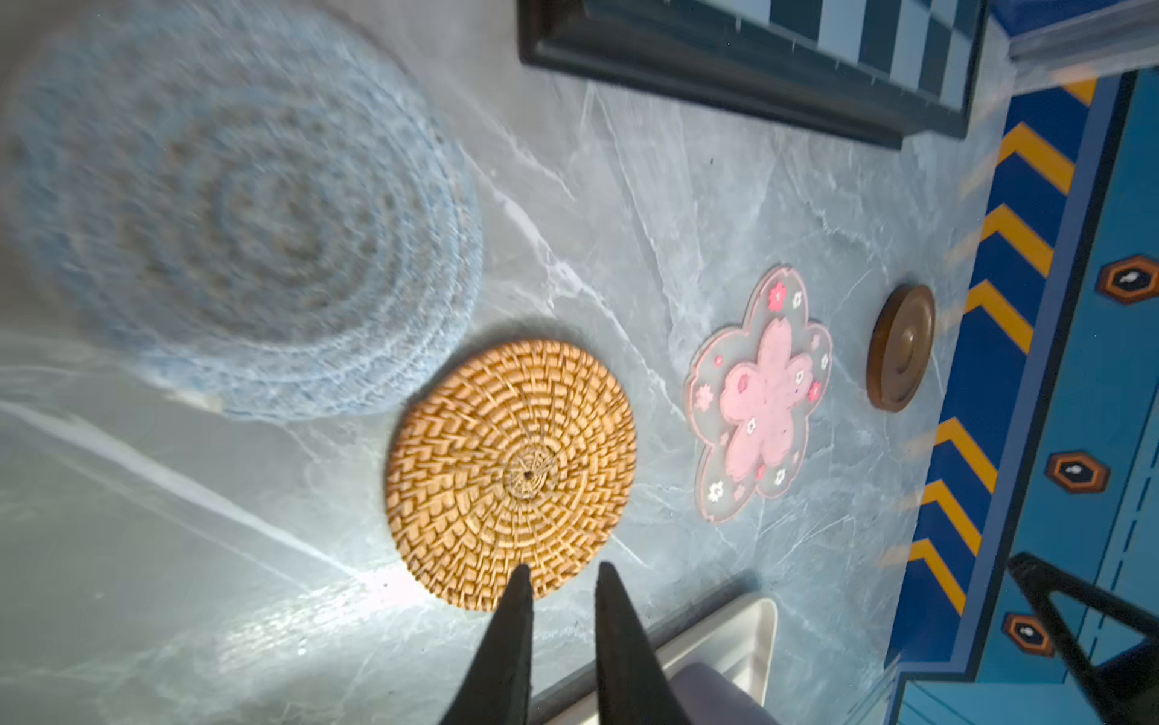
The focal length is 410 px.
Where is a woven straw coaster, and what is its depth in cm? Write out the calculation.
Location: (513, 457)
Endpoints: (408, 567), (617, 382)
Apparent size = sqrt((617 - 408)**2 + (567 - 382)**2) = 279 px
Actual size ~ 10.8 cm
Depth = focal length * actual size / apparent size = 410 * 10.8 / 279 = 15.9 cm
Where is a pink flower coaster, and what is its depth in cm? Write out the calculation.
Location: (758, 379)
Endpoints: (712, 522), (794, 270)
Apparent size = sqrt((794 - 712)**2 + (522 - 270)**2) = 265 px
Actual size ~ 15.8 cm
Depth = focal length * actual size / apparent size = 410 * 15.8 / 265 = 24.4 cm
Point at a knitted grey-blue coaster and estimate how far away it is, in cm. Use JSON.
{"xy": [243, 209], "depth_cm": 11.0}
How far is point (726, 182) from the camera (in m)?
0.211
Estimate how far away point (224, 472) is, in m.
0.118
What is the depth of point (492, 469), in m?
0.160
